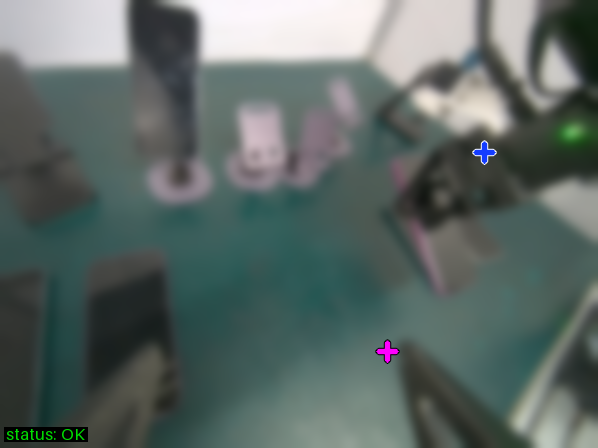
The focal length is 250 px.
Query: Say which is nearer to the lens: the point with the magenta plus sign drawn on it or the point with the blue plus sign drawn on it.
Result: The point with the blue plus sign drawn on it
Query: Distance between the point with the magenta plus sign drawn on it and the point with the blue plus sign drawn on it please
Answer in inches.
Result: 8.3 in
